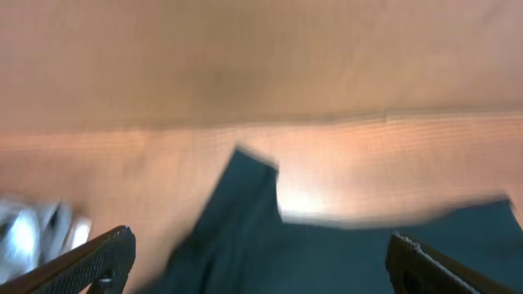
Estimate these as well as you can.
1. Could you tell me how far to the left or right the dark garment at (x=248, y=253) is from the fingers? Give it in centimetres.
It comes to 2.0 cm to the left.
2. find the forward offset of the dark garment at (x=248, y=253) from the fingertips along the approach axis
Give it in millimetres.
Estimated 199 mm.
